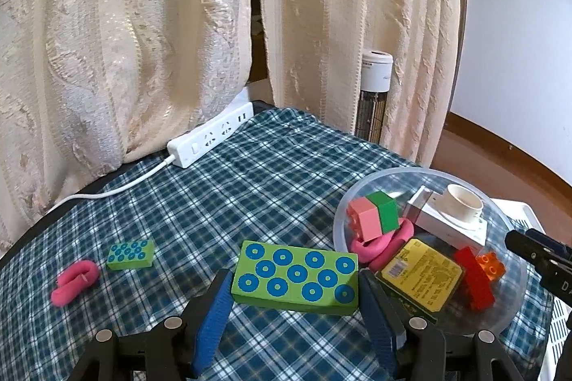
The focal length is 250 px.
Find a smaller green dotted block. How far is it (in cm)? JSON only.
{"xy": [136, 254], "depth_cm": 23.2}
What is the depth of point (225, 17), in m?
0.264
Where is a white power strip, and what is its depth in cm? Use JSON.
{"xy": [191, 146], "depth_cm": 36.3}
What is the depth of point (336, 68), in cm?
48.0
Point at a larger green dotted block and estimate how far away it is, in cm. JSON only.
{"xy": [274, 276], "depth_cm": 11.4}
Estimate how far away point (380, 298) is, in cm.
9.1
